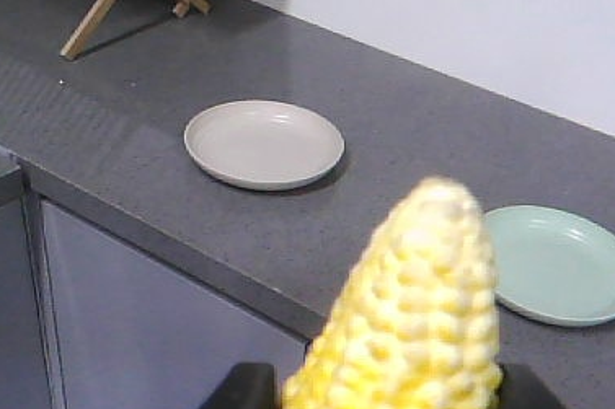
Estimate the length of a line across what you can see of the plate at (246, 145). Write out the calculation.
Physical size: about 19.6 cm
Edge pixels: (185, 145), (343, 145)
Size in pixels = 343 - 185 = 158 px
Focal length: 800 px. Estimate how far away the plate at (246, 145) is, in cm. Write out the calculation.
Distance = focal length * physical size / size in pixels = 800 * 19.6 / 158 = 99.2 cm
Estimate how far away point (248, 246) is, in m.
0.871
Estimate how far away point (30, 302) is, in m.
1.068
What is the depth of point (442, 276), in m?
0.110
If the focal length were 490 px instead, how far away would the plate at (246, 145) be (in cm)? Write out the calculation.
Distance = focal length * physical size / size in pixels = 490 * 19.6 / 158 = 60.8 cm
